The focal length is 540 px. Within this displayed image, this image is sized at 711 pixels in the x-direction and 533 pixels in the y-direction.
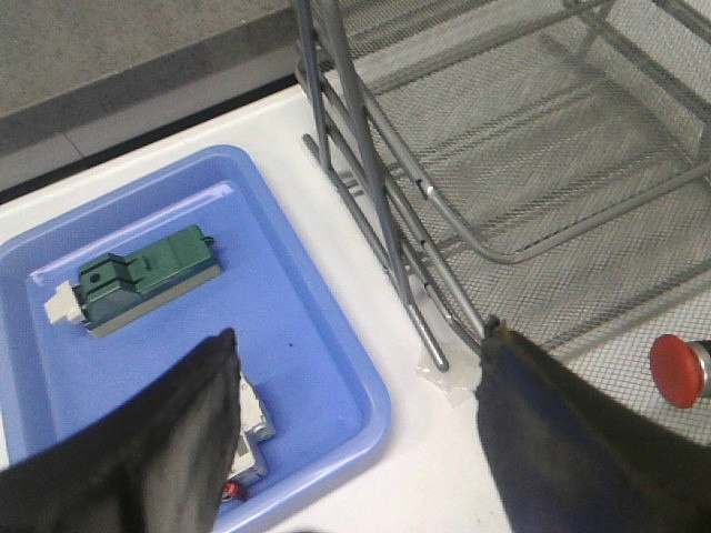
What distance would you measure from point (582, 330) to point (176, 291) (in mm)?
332

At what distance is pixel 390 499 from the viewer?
380 mm

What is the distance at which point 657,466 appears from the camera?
6.6 cm

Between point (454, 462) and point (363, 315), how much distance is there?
0.13 m

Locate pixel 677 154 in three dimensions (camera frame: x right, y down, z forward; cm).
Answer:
(28.1, -7.6, 48.1)

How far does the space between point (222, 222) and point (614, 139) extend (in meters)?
0.37

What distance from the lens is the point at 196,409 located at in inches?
3.52

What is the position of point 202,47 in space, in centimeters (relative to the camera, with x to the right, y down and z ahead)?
(-15.0, -19.0, 53.5)

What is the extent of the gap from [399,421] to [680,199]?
0.30m

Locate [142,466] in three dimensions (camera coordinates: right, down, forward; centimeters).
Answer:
(-2.8, 3.0, 7.2)

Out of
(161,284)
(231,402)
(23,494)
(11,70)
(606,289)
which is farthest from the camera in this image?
(11,70)

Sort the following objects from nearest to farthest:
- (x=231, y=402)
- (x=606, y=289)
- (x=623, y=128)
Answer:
1. (x=231, y=402)
2. (x=606, y=289)
3. (x=623, y=128)

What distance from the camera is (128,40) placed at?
0.54 m

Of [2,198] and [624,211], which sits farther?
[2,198]

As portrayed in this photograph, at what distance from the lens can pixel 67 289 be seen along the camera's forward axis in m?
0.46

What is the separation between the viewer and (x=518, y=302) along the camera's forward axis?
1.430 feet

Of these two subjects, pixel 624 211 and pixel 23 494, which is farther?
pixel 624 211

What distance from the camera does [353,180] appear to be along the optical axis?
52.2 centimetres

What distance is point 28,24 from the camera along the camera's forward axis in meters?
0.55

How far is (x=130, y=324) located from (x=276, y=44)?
1.031 ft

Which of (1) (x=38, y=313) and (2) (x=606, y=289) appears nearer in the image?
(2) (x=606, y=289)

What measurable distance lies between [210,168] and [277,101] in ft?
0.40

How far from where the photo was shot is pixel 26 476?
6.4cm
